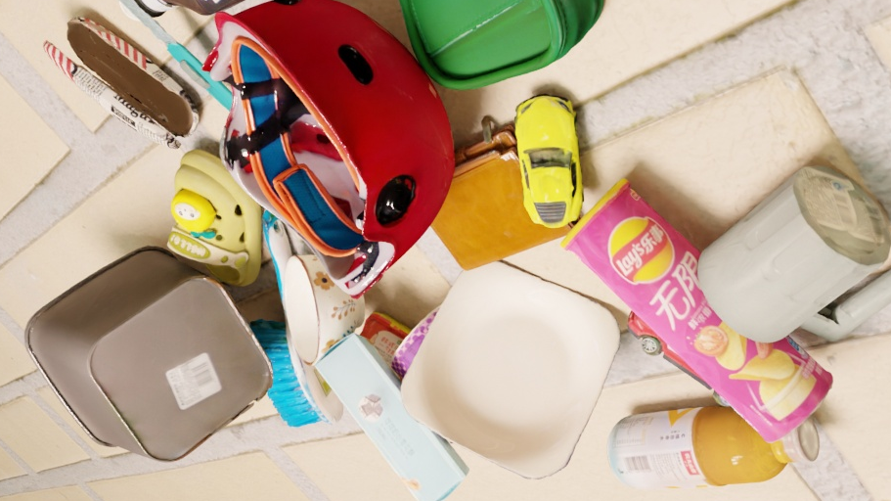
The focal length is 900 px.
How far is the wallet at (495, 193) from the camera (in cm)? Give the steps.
Edges: (486, 117), (551, 241)
True span across the view ≈ 11.9 cm
Span in pixels = √((551 - 486)² + (241 - 117)²) = 140 px
Distance = focal length × true span / span in pixels = 900 × 11.9 / 140 = 76.5 cm
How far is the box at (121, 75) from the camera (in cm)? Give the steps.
Edges: (43, 43), (184, 147)
True span across the view ≈ 17.3 cm
Span in pixels = √((184 - 43)² + (147 - 43)²) = 175 px
Distance = focal length × true span / span in pixels = 900 × 17.3 / 175 = 89.0 cm
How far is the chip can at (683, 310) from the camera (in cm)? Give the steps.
Edges: (591, 210), (810, 417)
True span across the view ≈ 22.4 cm
Span in pixels = √((810 - 591)² + (417 - 210)²) = 301 px
Distance = focal length × true span / span in pixels = 900 × 22.4 / 301 = 67.0 cm
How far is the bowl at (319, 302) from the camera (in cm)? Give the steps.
Edges: (314, 255), (314, 363)
True span across the view ≈ 11.1 cm
Span in pixels = 363 - 255 = 108 px
Distance = focal length × true span / span in pixels = 900 × 11.1 / 108 = 92.5 cm
